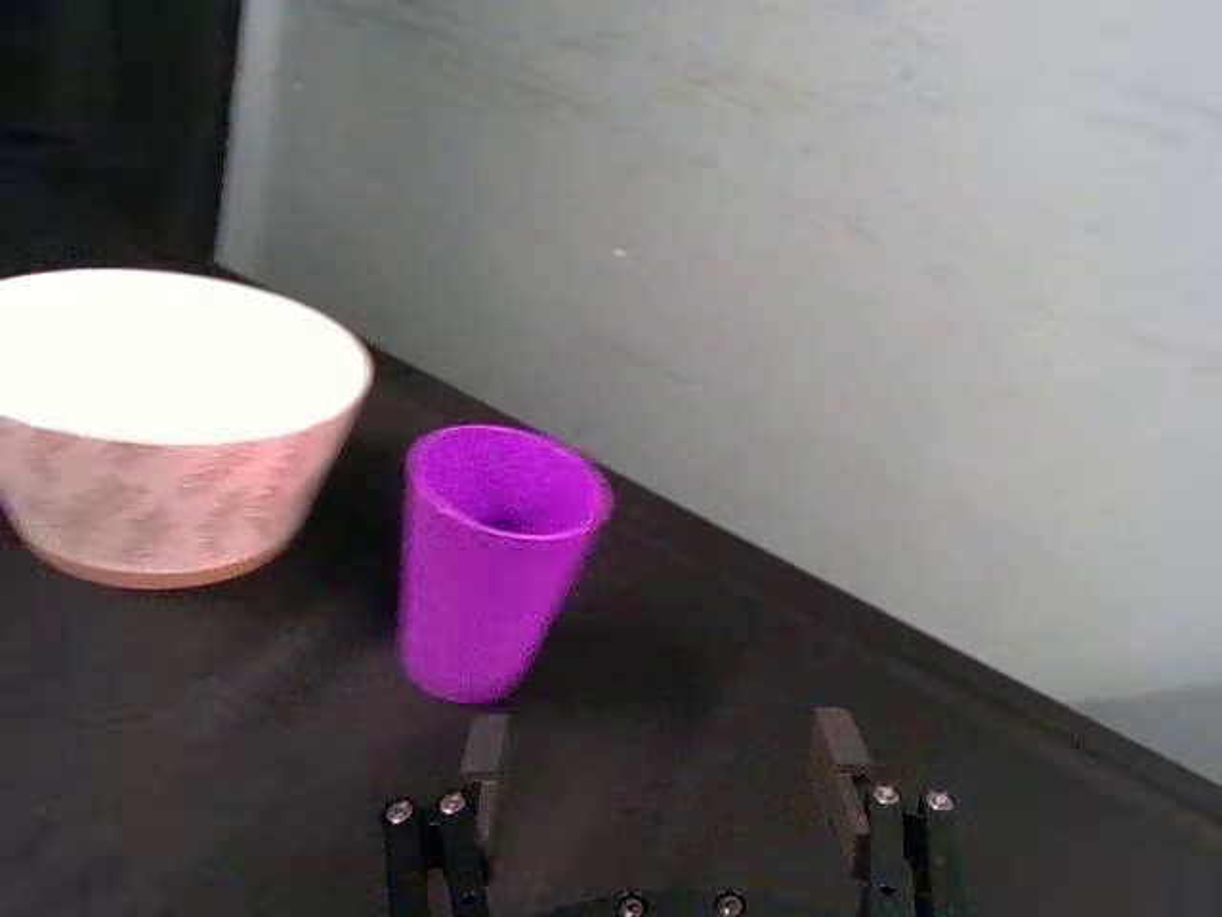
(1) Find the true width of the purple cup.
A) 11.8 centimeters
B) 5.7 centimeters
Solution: B
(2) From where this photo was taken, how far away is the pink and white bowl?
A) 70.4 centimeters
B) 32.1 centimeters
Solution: B
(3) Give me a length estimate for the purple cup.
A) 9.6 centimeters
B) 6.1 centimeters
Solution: A
